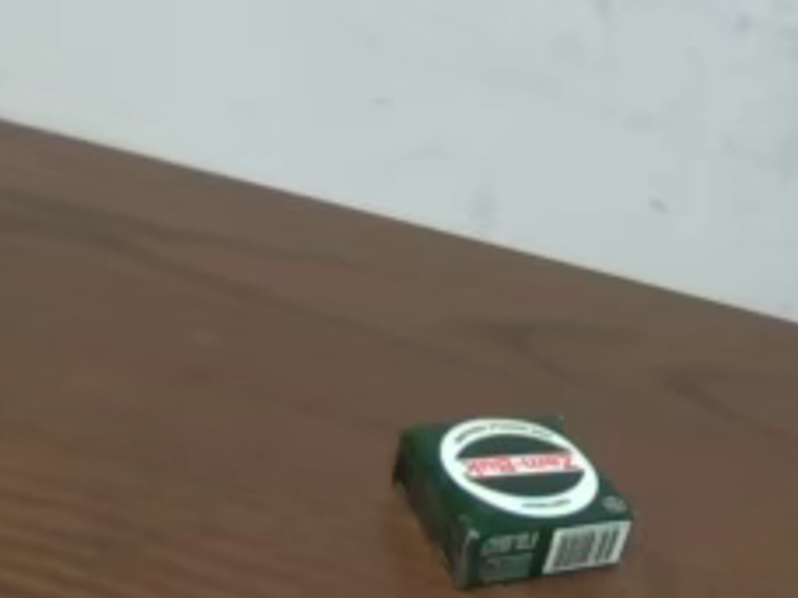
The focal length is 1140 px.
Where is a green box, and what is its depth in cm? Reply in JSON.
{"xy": [519, 505], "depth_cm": 37.5}
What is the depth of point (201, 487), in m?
0.390
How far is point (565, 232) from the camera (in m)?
0.610
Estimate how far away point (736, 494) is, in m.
0.464
